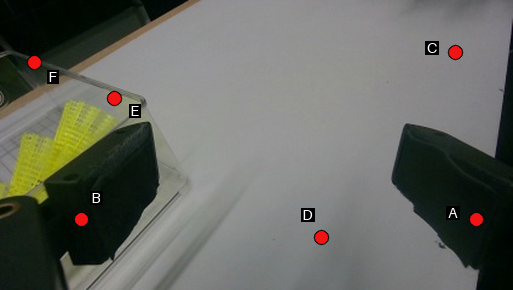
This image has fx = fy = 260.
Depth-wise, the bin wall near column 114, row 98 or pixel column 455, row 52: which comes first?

The bin wall near column 114, row 98.

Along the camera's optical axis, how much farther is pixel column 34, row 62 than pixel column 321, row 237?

Around 8.5 centimeters.

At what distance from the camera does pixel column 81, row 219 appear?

Around 6.5 centimeters.

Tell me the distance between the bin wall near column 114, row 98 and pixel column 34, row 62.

Around 13.2 centimeters.

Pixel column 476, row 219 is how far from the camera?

Around 6.2 centimeters.

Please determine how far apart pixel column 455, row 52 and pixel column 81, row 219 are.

Around 32.7 centimeters.

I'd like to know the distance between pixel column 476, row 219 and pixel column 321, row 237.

Around 10.0 centimeters.

